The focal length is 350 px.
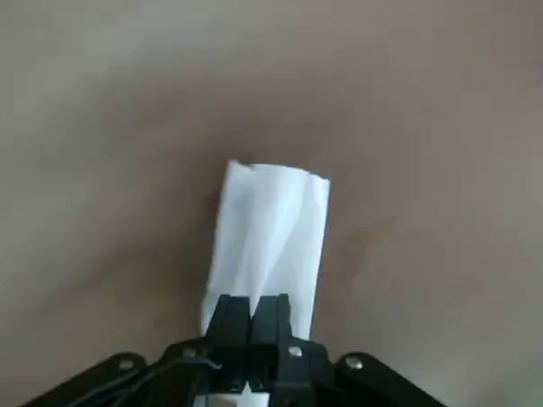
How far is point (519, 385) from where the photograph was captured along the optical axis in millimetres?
297

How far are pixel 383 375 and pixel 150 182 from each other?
0.432 feet

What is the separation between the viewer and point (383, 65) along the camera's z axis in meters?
0.179

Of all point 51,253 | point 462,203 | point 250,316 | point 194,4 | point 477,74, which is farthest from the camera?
point 462,203

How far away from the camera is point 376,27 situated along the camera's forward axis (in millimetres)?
172

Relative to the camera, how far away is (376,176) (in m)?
0.199

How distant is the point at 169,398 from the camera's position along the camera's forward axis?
7.8 centimetres

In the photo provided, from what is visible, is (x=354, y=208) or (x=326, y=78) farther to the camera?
(x=354, y=208)

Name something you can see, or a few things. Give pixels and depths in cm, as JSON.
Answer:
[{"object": "brown table", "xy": [436, 118], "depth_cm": 19.6}, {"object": "folded tissue", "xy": [269, 237], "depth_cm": 16.2}]

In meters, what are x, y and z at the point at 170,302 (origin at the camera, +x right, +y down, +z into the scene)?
(-0.056, 0.055, 0.194)

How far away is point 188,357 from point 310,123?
125 mm

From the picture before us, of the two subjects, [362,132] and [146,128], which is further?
[362,132]

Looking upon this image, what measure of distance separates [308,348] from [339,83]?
129 millimetres

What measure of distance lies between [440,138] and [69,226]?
0.205 meters

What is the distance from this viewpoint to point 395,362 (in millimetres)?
252

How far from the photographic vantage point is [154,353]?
20.3 centimetres

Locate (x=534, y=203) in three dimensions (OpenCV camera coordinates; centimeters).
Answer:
(18.0, 0.0, 23.4)

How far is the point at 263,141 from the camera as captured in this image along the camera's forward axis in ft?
0.581
